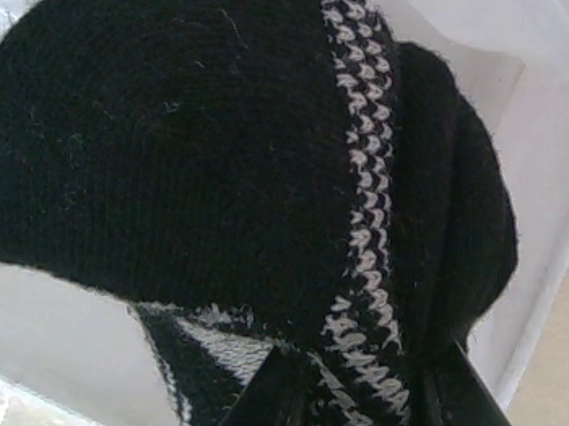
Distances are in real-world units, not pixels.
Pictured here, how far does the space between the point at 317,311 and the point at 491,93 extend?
0.198m

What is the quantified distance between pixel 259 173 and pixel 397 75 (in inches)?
0.78

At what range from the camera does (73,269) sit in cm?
7.2

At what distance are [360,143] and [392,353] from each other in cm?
2.4

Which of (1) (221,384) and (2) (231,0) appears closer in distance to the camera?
(2) (231,0)

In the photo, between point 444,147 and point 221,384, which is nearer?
point 444,147

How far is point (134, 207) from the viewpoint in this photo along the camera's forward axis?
0.221 feet

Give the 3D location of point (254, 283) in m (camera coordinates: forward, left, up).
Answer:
(0.070, 0.003, -0.007)

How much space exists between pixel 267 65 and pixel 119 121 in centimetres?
1.6

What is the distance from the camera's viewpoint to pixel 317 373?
75 mm

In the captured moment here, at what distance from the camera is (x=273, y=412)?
2.71 inches

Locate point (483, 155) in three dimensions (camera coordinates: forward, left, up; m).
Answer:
(0.081, -0.026, 0.007)

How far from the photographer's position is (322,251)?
0.068m

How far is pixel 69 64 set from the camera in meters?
0.064

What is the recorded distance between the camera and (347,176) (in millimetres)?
68

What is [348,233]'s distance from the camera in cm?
6.8

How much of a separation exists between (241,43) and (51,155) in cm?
2.2

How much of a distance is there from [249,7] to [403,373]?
0.044m

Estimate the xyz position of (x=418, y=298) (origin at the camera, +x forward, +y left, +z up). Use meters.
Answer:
(0.074, -0.016, -0.010)

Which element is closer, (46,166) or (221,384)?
(46,166)

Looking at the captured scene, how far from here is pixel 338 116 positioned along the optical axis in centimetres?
6.8
